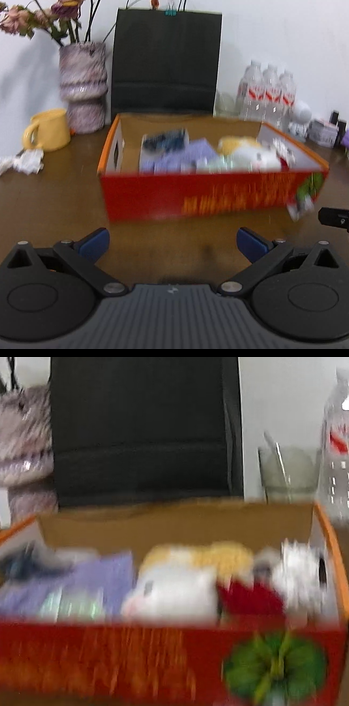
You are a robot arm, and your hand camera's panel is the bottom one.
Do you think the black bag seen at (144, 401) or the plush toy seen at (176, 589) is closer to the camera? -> Of the black bag seen at (144, 401) and the plush toy seen at (176, 589), the lower depth value goes to the plush toy.
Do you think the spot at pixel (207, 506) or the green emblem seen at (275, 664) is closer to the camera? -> Of the spot at pixel (207, 506) and the green emblem seen at (275, 664), the lower depth value goes to the green emblem seen at (275, 664).
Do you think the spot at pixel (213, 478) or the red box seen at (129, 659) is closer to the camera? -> Of the spot at pixel (213, 478) and the red box seen at (129, 659), the lower depth value goes to the red box seen at (129, 659).
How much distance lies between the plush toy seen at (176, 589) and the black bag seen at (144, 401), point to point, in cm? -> The plush toy seen at (176, 589) and the black bag seen at (144, 401) sit about 31.3 cm from each other.
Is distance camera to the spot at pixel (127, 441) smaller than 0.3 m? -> no
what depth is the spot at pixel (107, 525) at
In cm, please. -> The camera is separated from the spot at pixel (107, 525) by 44.4 cm.
